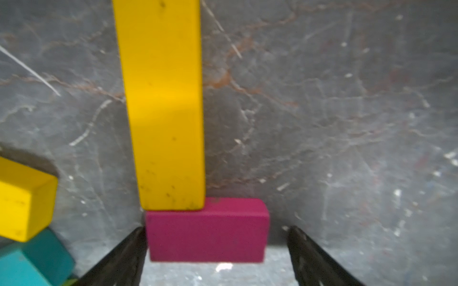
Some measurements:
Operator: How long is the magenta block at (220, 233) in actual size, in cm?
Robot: 6.0 cm.
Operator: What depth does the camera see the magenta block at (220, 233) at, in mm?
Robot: 79 mm.
